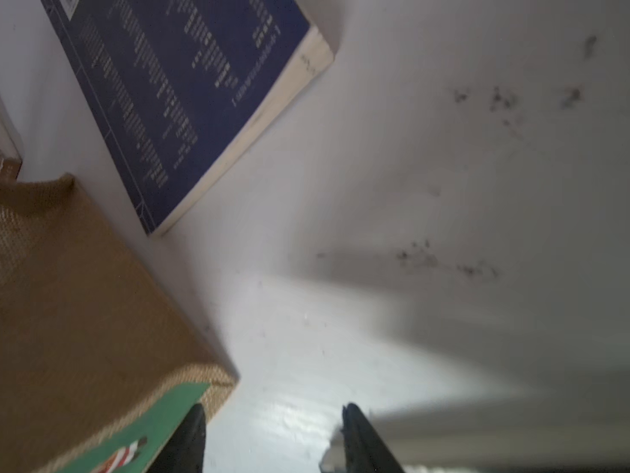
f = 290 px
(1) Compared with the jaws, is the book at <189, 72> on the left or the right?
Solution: Left
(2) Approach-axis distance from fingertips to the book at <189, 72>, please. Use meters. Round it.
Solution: 0.10 meters
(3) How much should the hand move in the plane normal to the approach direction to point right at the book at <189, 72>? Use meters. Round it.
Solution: 0.04 meters left, 0.10 meters up
